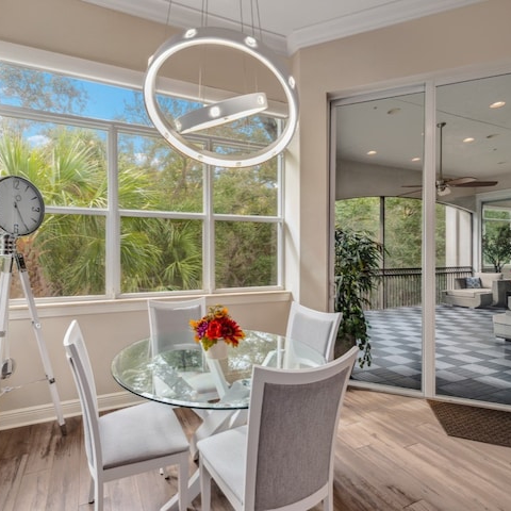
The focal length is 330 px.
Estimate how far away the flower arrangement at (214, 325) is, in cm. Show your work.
Opposite edges: (209, 307), (236, 347)
True span ≈ 27.1 cm
Span in the image = √((236 − 209)² + (347 − 307)²) = 48 px
Depth = focal length × true span ÷ span in the image = 330 × 27.1 ÷ 48 = 186.3 cm
